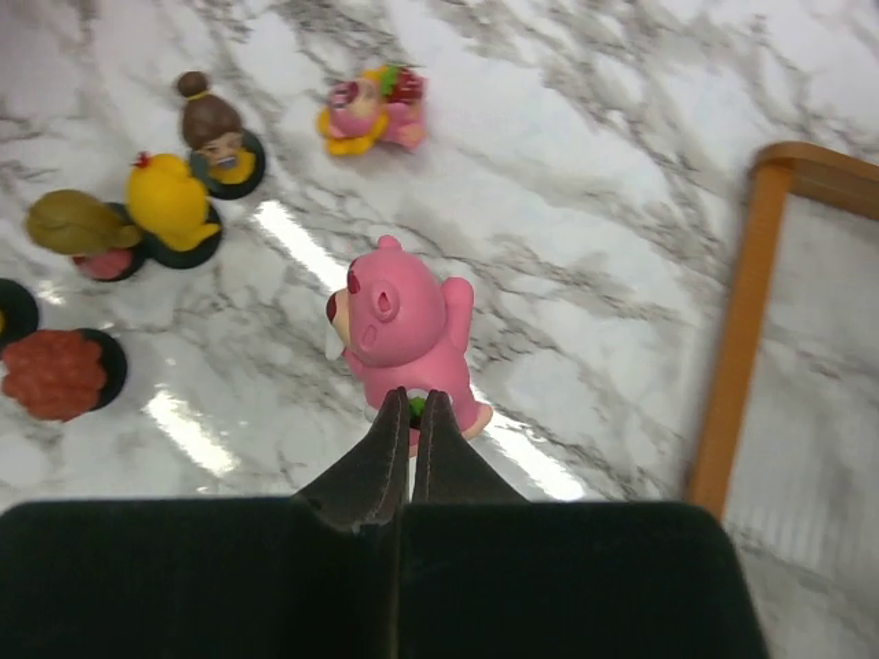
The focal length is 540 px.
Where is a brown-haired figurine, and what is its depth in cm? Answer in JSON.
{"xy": [87, 229], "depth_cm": 26.1}
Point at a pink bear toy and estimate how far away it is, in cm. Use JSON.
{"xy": [401, 323], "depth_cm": 14.5}
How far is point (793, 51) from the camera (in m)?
0.369
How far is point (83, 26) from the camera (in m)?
0.320
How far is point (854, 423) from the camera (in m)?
0.343
